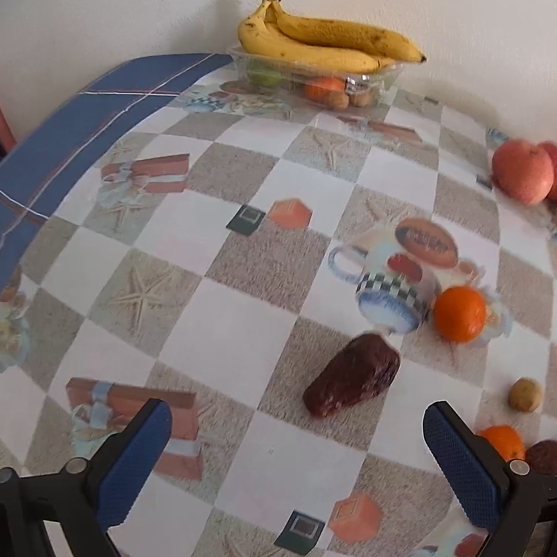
Input: The dark brown wrinkled fruit at pixel (362,371), length end to end, in centimeters? A rough figure will do. Digits only.
Output: 5
Input: Please work out how wide the dark brown wrinkled fruit at pixel (362,371) is. In centimeters, please. A rough figure will do. Digits only.
Output: 3
Input: Find the real distance, not the image one, between the dark brown wrinkled fruit at pixel (362,371) and the small tan fruit at pixel (524,393). In centimeters, please. A rough figure will do. Digits only.
Output: 12
